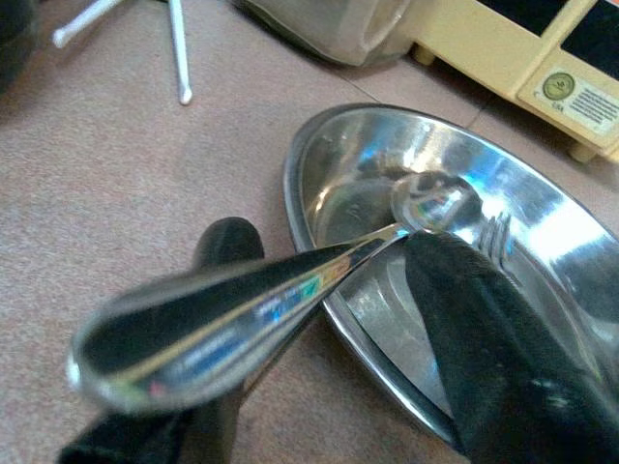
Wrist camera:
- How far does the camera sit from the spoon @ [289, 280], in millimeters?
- 68 millimeters.
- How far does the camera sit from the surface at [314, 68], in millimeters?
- 253 millimeters.
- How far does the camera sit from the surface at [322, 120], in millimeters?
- 161 millimeters.
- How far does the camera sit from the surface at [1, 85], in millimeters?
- 120 millimeters.
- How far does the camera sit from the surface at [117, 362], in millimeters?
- 50 millimeters.
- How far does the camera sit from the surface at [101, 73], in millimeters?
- 166 millimeters.
